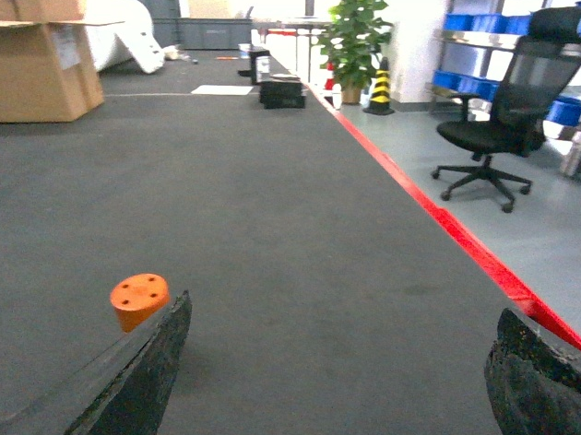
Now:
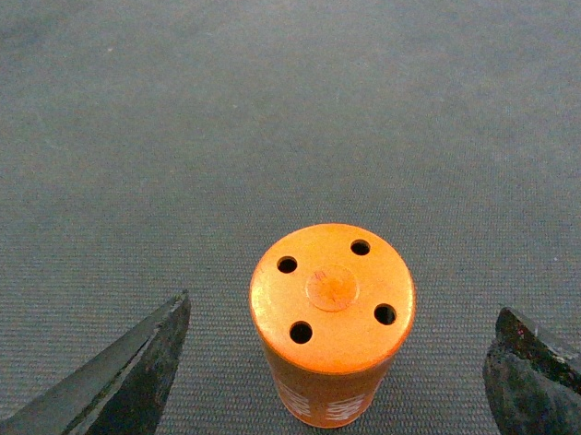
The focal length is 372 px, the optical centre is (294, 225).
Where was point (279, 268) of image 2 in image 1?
[122, 287]
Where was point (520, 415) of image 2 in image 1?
on the gripper
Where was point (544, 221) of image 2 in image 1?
[275, 281]
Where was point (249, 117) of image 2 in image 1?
[134, 242]
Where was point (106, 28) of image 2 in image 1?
[42, 191]
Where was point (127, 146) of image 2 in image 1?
[58, 262]
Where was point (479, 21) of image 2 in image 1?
[281, 182]
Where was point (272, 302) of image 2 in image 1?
[117, 295]
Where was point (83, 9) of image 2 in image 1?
[25, 179]
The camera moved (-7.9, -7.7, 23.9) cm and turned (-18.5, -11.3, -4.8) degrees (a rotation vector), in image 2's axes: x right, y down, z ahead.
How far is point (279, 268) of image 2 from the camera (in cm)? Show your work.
Same point in image 1: (122, 287)
Lens distortion: small
Corrected for the turn = (122, 287) rotated by (18.5, 11.3, 4.8) degrees = (205, 155)
Parallax in y = 155 − 268 = -113 px
Pixels from centre = 155 − 225 = -70 px
Depth = (focal length × move down − pixels from centre × move ahead) ÷ parallax = (372 × (-7.7) − (-70) × 23.9) ÷ (-113) = (-2864.4 − (-1673)) ÷ (-113) = -1191.4 ÷ (-113) = 10.5 cm
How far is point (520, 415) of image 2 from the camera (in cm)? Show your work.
Same point in image 1: it moves with the camera, so can't triangulate
Estimated depth ≈ 8.3 cm
